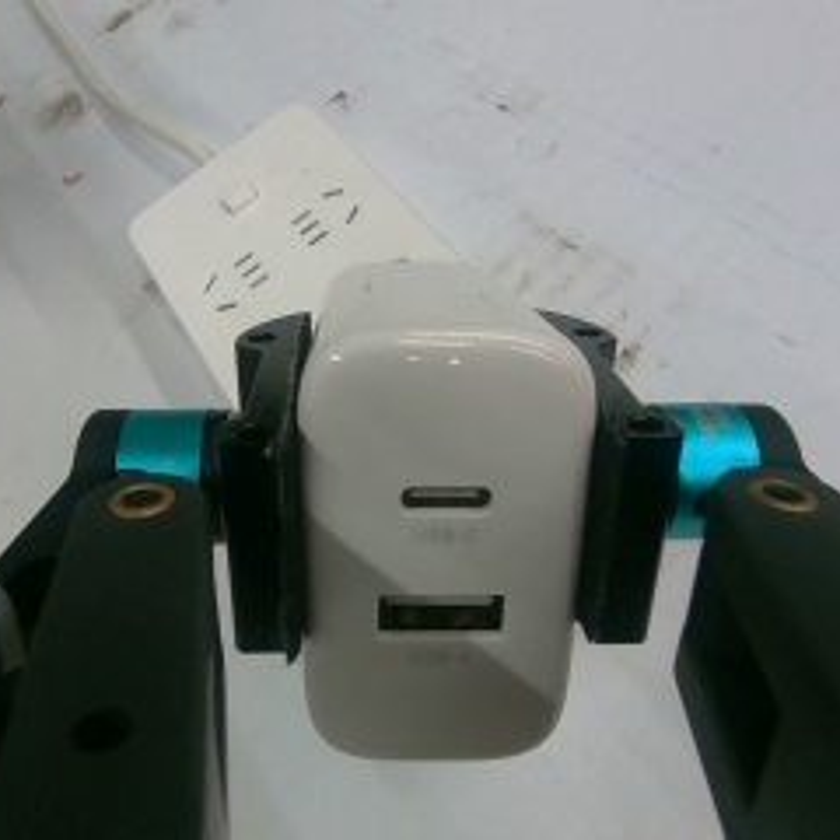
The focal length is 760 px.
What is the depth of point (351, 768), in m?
0.213
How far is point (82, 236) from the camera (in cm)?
34.8
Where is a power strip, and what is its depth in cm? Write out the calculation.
Pixel: (288, 215)
Endpoints: (177, 308), (380, 179)
Span in the image = sqrt((380 - 177)^2 + (308 - 179)^2) = 241 px
Actual span ≈ 8.5 cm
Depth = focal length * actual span / span in the image = 760 * 8.5 / 241 = 26.8 cm
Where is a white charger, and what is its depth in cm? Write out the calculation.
Pixel: (446, 386)
Endpoints: (306, 511), (582, 511)
Span in the image = 582 - 306 = 276 px
Actual span ≈ 3.2 cm
Depth = focal length * actual span / span in the image = 760 * 3.2 / 276 = 8.8 cm
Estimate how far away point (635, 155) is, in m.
0.274
